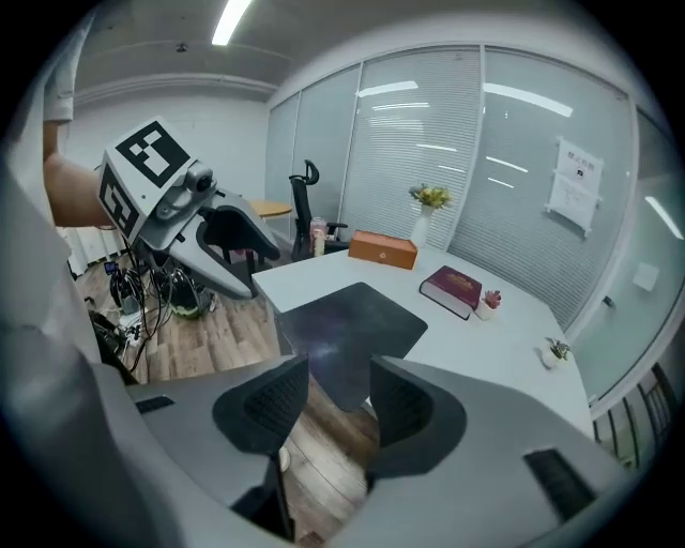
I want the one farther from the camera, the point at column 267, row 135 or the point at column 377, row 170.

the point at column 267, row 135

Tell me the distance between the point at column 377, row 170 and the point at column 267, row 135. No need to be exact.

approximately 2.55 meters

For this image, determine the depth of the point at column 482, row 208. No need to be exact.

approximately 0.79 meters

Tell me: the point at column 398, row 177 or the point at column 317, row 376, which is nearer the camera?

the point at column 317, row 376

